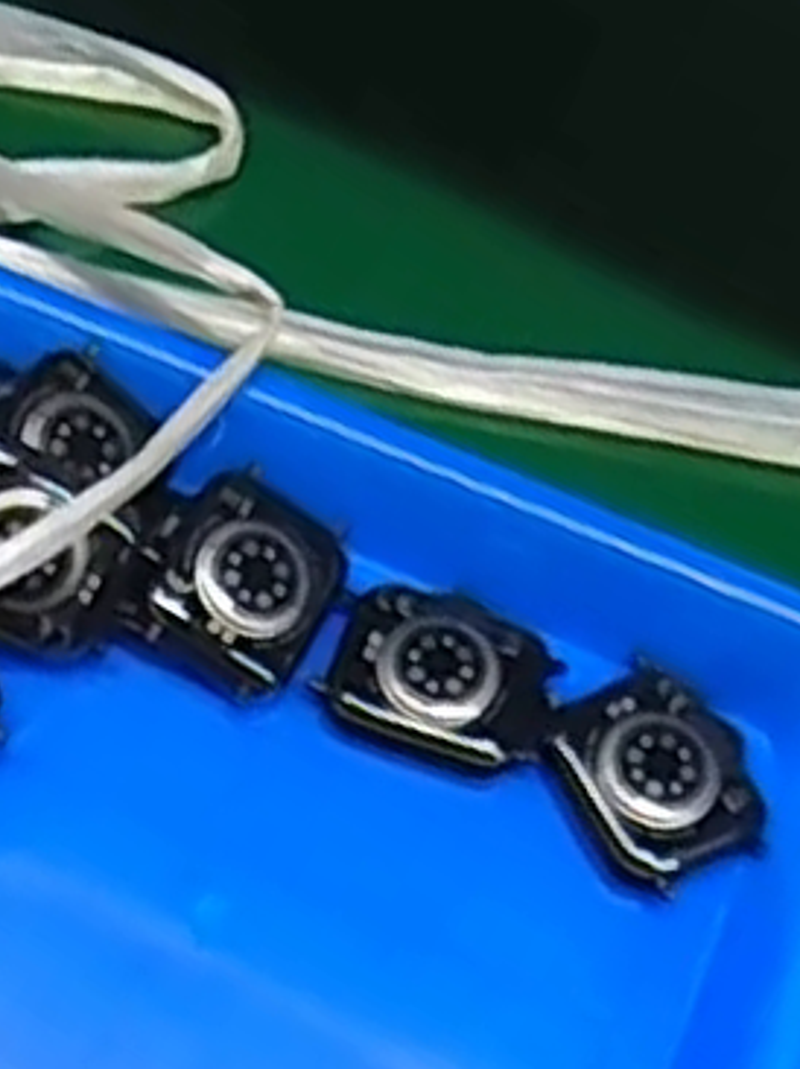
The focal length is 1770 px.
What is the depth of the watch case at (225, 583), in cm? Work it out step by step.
Edge pixels: (285, 497), (179, 665)
Real size ≈ 4.2 cm
Size in the image = sqrt((285 - 179)^2 + (665 - 497)^2) = 199 px
Distance = focal length * real size / size in the image = 1770 * 4.2 / 199 = 37.4 cm
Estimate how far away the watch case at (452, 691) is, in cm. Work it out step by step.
Edge pixels: (338, 642), (549, 717)
Real size ≈ 4.7 cm
Size in the image = sqrt((549 - 338)^2 + (717 - 642)^2) = 224 px
Distance = focal length * real size / size in the image = 1770 * 4.7 / 224 = 37.1 cm
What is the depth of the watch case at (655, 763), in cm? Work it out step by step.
Edge pixels: (637, 662), (744, 853)
Real size ≈ 4.5 cm
Size in the image = sqrt((744 - 637)^2 + (853 - 662)^2) = 219 px
Distance = focal length * real size / size in the image = 1770 * 4.5 / 219 = 36.4 cm
